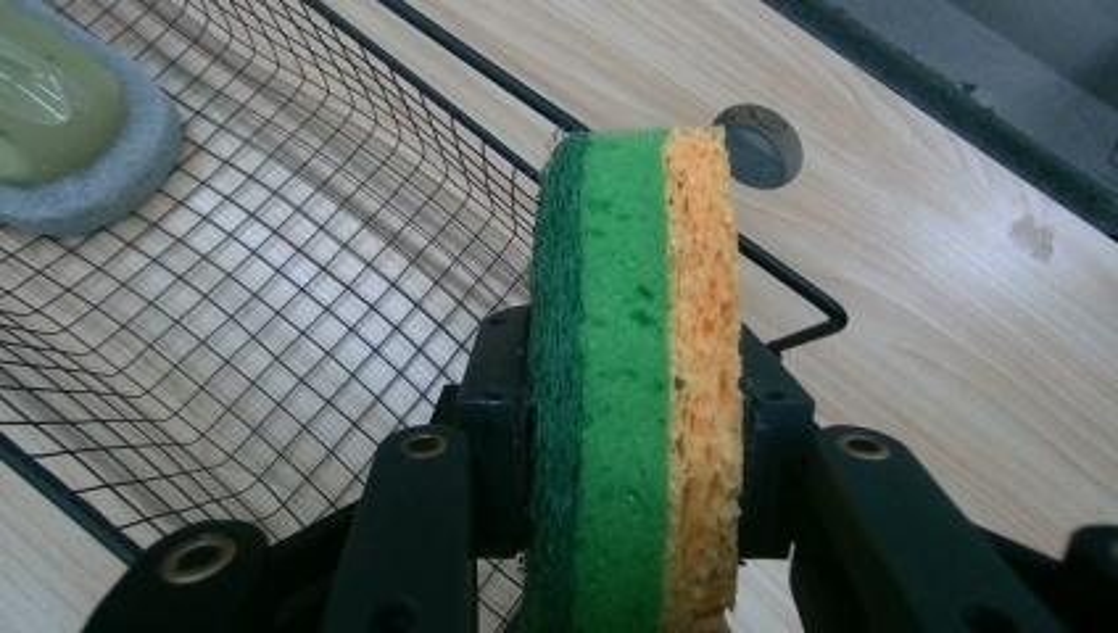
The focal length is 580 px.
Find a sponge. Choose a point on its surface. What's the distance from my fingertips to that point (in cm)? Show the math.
Where the fingertips would meet: pixel (603, 349), depth ≈ 11.2 cm
Sponge: pixel (96, 191), depth ≈ 21.3 cm
Forward = object depth - fingertip depth = 21.3 - 11.2 = 10.1 cm
Right of the fingertips ≈ -18.2 cm
Down from the fingertips ≈ -5.3 cm
Straight-line distance = √(forward² + right² + down²) = √(10.1² + (-18.2)² + (-5.3)²) = 21.5 cm
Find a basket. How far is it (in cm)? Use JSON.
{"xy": [235, 336], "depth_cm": 22.3}
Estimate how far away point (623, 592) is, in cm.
6.7
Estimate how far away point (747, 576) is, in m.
0.226
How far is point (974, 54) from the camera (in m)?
1.181
